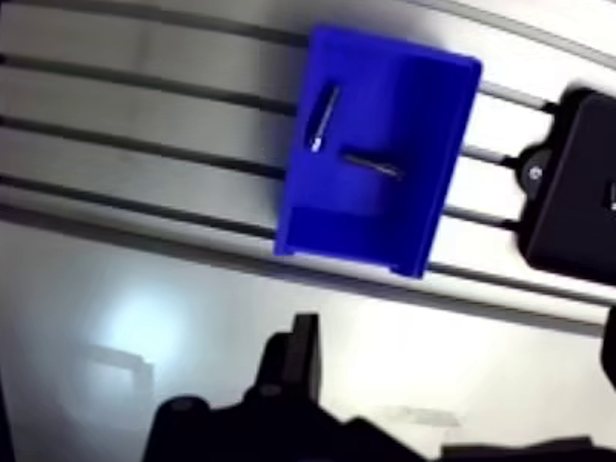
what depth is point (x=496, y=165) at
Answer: 43.2 centimeters
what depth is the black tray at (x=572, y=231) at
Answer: 44.5 centimeters
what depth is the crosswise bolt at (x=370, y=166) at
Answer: 42.4 centimeters
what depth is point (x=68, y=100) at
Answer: 42.2 centimeters
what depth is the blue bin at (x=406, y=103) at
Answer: 41.2 centimeters
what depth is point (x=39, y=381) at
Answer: 52.1 centimeters
